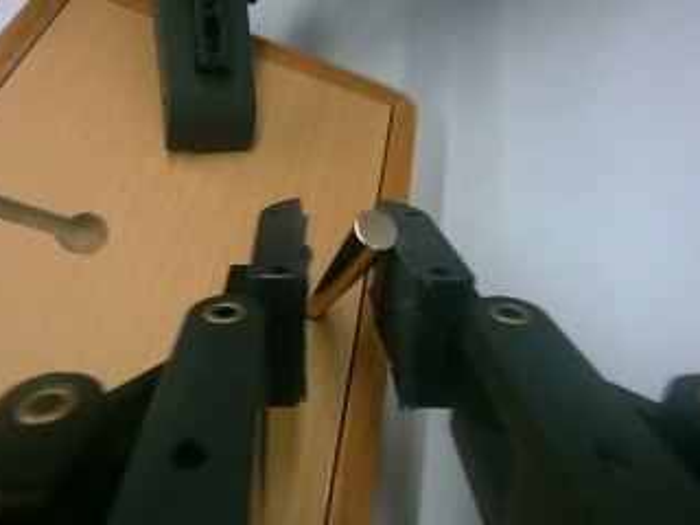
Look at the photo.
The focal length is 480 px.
camera to the surface at (543, 283) distance pls
Answer in centimeters. Round it. Leave out the unit.
14
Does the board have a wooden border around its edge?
Yes, it does
For the log: distance between the surface at (451, 464) and the brass pin at (346, 267) (centimeters)? Round it. Leave out the unit.
6
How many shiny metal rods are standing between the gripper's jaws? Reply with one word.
One
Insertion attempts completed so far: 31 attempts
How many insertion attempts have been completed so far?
31 insertion attempts have been completed so far.
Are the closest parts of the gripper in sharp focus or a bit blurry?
A bit blurry
